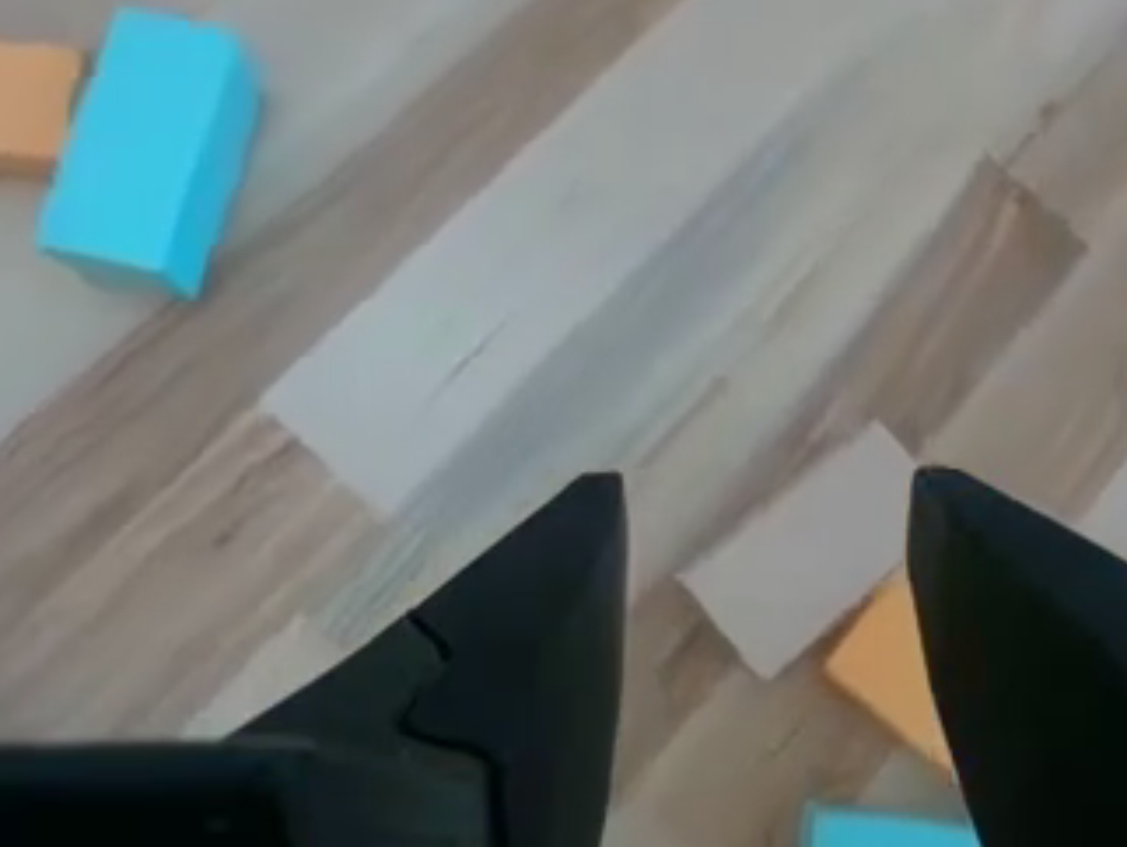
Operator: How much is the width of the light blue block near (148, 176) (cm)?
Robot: Roughly 4.0 cm.
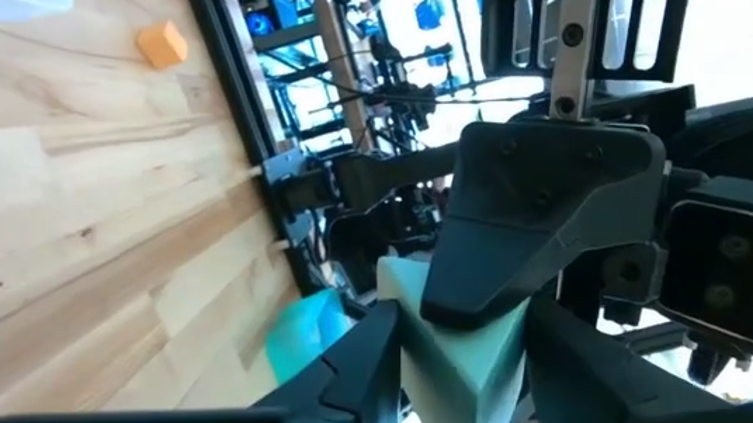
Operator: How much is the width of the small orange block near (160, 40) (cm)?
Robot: Roughly 3.9 cm.
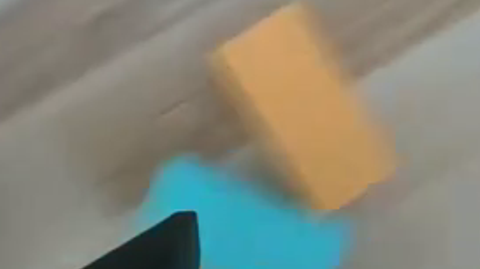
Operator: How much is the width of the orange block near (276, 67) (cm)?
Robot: Roughly 3.1 cm.
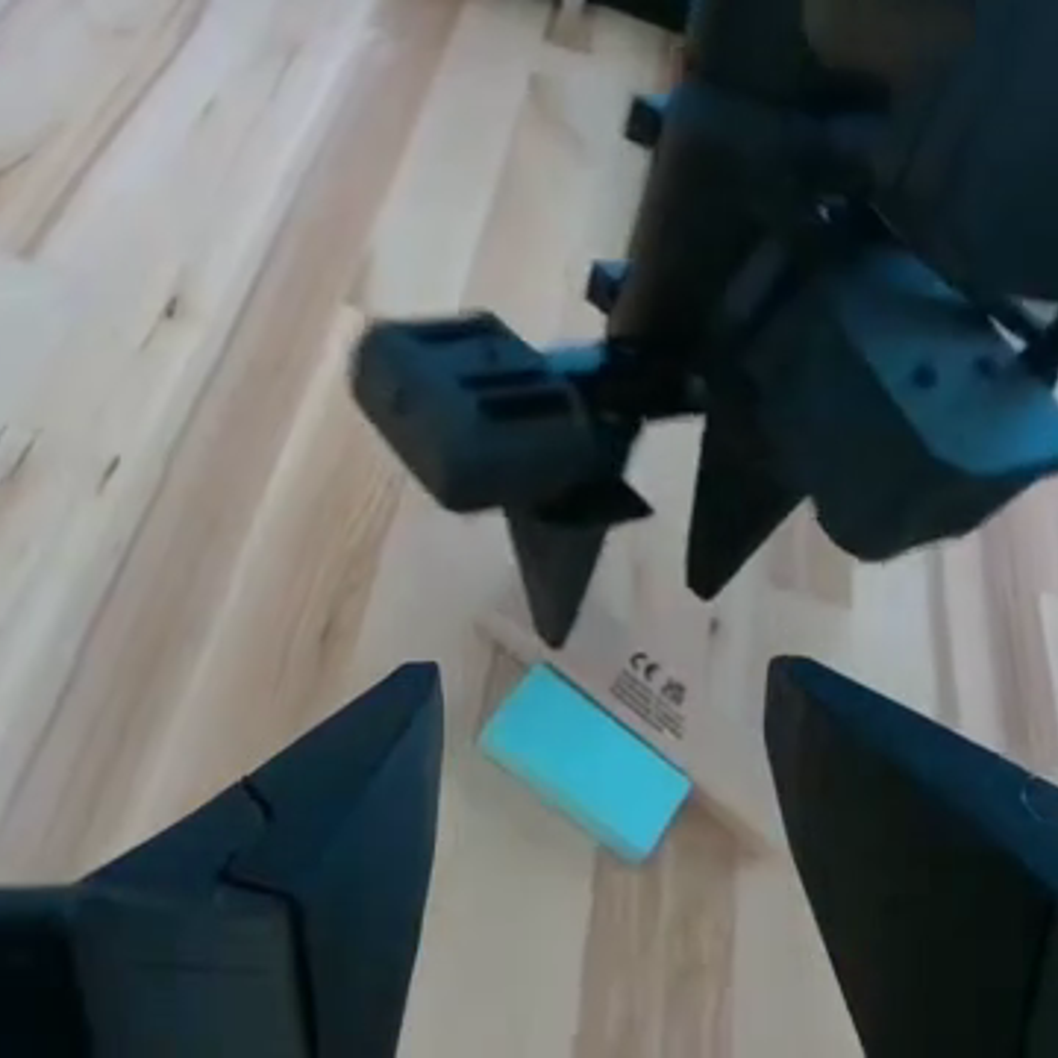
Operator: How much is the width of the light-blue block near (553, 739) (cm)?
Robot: Roughly 3.3 cm.
